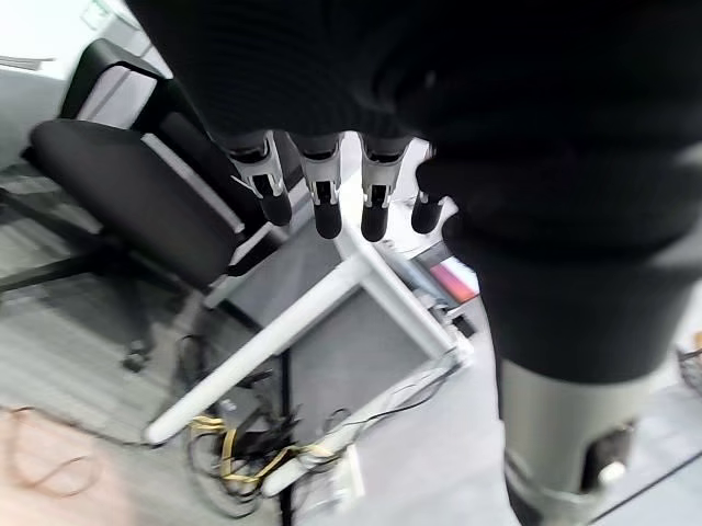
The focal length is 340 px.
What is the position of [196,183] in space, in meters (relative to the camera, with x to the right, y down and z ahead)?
(-0.491, -0.314, 1.048)

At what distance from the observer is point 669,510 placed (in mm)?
513

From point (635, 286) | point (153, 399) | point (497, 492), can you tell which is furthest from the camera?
point (153, 399)

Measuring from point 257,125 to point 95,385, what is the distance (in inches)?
36.19

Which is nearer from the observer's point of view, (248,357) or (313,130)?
(313,130)

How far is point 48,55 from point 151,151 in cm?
27.1

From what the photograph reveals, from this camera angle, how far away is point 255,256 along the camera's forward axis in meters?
0.971

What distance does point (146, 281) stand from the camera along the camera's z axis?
3.654 ft

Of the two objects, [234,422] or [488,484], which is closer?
[488,484]

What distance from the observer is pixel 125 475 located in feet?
2.290

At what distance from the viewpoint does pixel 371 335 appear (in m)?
1.214

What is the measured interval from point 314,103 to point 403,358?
40.11 inches

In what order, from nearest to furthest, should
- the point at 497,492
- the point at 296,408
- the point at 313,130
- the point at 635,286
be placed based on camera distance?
the point at 635,286 < the point at 313,130 < the point at 497,492 < the point at 296,408

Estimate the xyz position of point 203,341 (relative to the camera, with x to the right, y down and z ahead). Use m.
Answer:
(-0.519, 0.188, 1.157)

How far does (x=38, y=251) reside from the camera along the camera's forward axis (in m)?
0.870

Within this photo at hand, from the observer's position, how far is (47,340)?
736 mm

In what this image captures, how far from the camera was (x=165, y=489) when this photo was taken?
2.461 feet

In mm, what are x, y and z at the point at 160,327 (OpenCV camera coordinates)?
(-593, 125, 1035)

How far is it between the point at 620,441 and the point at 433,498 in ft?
2.523

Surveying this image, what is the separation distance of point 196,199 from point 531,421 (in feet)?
3.605

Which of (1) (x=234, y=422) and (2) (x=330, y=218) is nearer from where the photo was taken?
(2) (x=330, y=218)

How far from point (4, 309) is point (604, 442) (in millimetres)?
999

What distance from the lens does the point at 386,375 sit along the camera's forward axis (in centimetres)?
103.6
